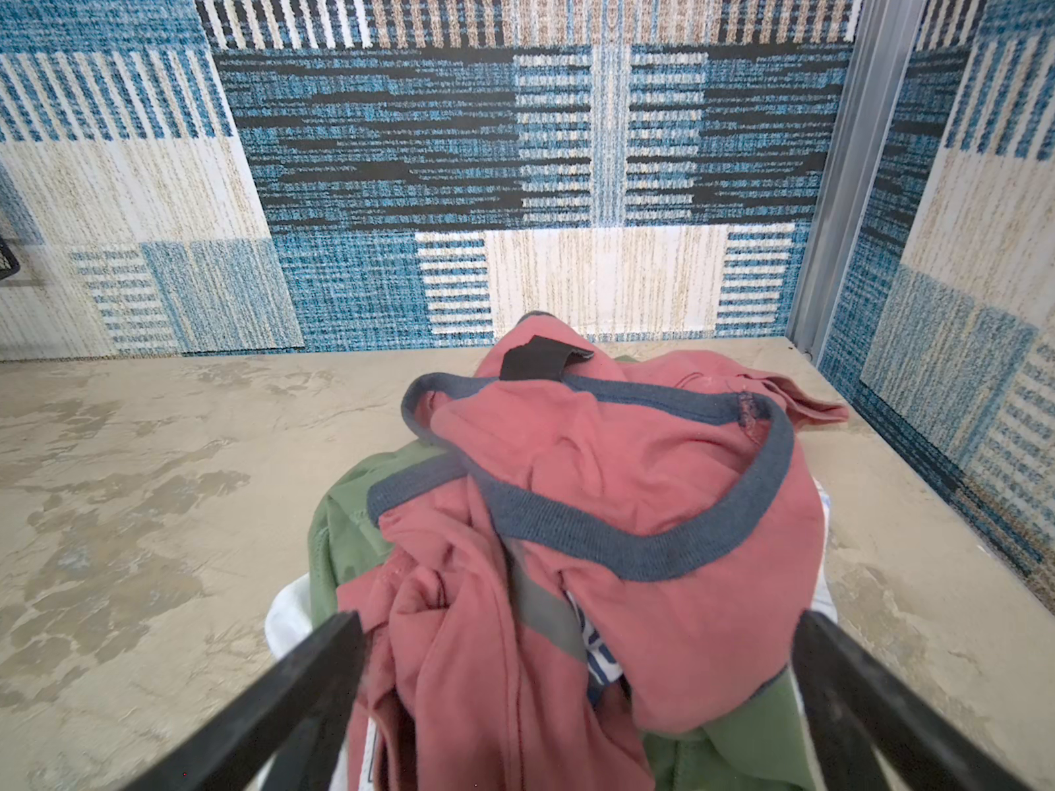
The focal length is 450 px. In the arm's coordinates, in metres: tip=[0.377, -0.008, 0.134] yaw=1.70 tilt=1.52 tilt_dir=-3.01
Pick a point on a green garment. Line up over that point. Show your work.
Green garment: pixel (709, 751)
Spot straight below the gripper: (575, 777)
Error right in the image ≈ 0.047 m
Error up in the image ≈ 0.018 m
Image right, in the arm's axes = (cos(yaw), sin(yaw)) = (cos(1.70), sin(1.70)) = (-0.129, 0.992)
Image up, in the arm's axes = (-sin(yaw), cos(yaw)) = (-0.992, -0.129)
Move = error right · image right + error up · image up = 0.047 · (-0.129, 0.992) + 0.018 · (-0.992, -0.129) = (-0.024, 0.044) m
Goal = tip + move = (0.377, -0.008) + (-0.024, 0.044) = (0.353, 0.036) m
Length of the move = √((-0.024)² + 0.044²) = 0.050 m
Lined up already (within 0.02 m)? 0.050 ≥ 0.02, so no
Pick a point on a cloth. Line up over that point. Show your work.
Cloth: pixel (638, 479)
Spot straight below the gripper: (575, 777)
Error right in the image ≈ 0.025 m
Error up in the image ≈ 0.075 m
Image right, in the arm's axes = (cos(yaw), sin(yaw)) = (cos(1.70), sin(1.70)) = (-0.129, 0.992)
Image up, in the arm's axes = (-sin(yaw), cos(yaw)) = (-0.992, -0.129)
Move = error right · image right + error up · image up = 0.025 · (-0.129, 0.992) + 0.075 · (-0.992, -0.129) = (-0.078, 0.015) m
Goal = tip + move = (0.377, -0.008) + (-0.078, 0.015) = (0.299, 0.007) m
Length of the move = √((-0.078)² + 0.015²) = 0.079 m
Lined up already (within 0.02 m)? 0.079 ≥ 0.02, so no
